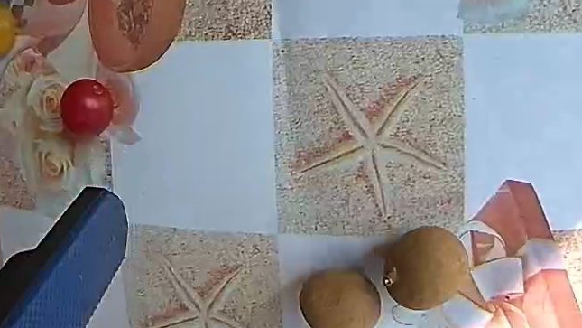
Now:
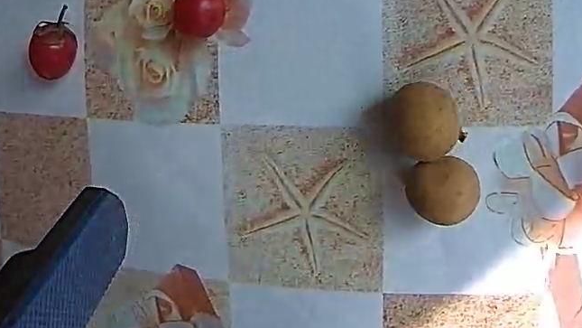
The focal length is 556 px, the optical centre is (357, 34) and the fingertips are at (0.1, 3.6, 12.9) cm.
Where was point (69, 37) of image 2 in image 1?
out of view
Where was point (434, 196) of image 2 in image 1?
[326, 316]
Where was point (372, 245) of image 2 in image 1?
out of view
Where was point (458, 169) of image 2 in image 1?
[352, 289]
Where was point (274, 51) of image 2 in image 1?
[164, 151]
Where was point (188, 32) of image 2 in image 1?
[76, 130]
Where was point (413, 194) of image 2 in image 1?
[307, 310]
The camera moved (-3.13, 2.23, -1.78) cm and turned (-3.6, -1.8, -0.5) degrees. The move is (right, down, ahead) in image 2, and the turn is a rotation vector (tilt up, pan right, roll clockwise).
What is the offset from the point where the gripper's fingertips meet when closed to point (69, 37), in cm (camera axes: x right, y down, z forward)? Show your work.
In image 1: out of view, so can't triangulate
Depth ≈ 20.6 cm
Right of the camera ≈ -11.8 cm
Down from the camera ≈ 0.1 cm
From the fingertips = (right, down, depth) - fingertips = (-11.8, 0.1, 20.6) - (0.1, 3.6, 12.9) = (-11.9, -3.5, 7.7) cm
Would closing now pinch that exact spot? no
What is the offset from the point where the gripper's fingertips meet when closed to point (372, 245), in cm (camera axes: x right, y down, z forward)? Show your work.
In image 1: out of view, so can't triangulate
Depth ≈ 20.1 cm
Right of the camera ≈ 0.6 cm
Down from the camera ≈ 8.0 cm
From the fingertips = (right, down, depth) - fingertips = (0.6, 8.0, 20.1) - (0.1, 3.6, 12.9) = (0.5, 4.4, 7.2) cm
Would closing now pinch that exact spot? no
